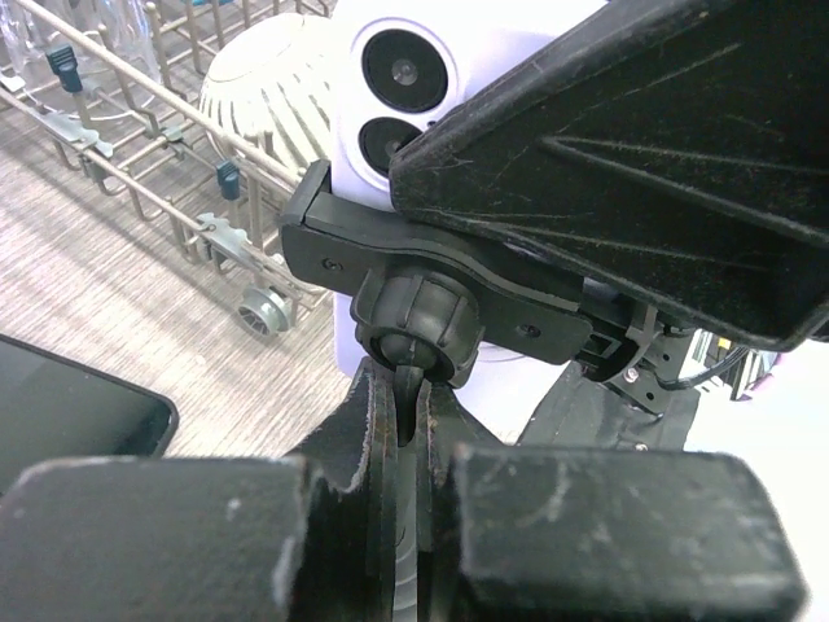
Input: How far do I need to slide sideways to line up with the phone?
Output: left 7.2 in
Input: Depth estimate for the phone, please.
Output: 10.5 in
